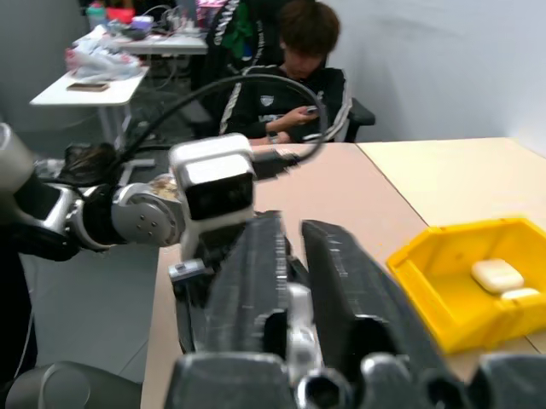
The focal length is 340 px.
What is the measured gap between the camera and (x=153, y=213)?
30.2 cm

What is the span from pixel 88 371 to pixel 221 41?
1183mm

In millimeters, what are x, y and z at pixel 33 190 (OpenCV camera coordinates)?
(-212, -12, 302)

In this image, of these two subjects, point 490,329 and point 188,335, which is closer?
point 188,335

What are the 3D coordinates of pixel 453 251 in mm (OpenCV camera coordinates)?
(216, 56, 391)

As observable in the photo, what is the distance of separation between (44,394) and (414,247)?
448mm

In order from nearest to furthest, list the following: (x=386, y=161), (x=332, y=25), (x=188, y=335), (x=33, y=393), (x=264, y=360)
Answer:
(x=264, y=360) < (x=188, y=335) < (x=33, y=393) < (x=386, y=161) < (x=332, y=25)

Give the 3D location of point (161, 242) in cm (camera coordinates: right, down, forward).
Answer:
(-10.1, 3.6, 31.8)

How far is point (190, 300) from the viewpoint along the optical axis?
0.673 ft

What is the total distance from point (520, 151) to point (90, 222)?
854mm

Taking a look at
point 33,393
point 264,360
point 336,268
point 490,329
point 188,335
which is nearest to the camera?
point 264,360

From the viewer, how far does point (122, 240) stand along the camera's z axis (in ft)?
1.089

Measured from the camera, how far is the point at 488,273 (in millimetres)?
397

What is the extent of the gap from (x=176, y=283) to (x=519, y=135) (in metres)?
0.828

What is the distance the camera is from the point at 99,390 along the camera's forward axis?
41.6cm

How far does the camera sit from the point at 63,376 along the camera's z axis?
1.323 feet

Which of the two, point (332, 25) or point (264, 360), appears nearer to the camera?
point (264, 360)

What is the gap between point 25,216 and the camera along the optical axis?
0.975 ft

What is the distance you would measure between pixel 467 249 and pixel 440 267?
3.7cm

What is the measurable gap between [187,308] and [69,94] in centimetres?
143.6

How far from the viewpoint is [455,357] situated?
1.043ft

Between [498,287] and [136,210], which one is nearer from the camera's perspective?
[136,210]

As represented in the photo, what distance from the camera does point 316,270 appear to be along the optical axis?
0.271ft
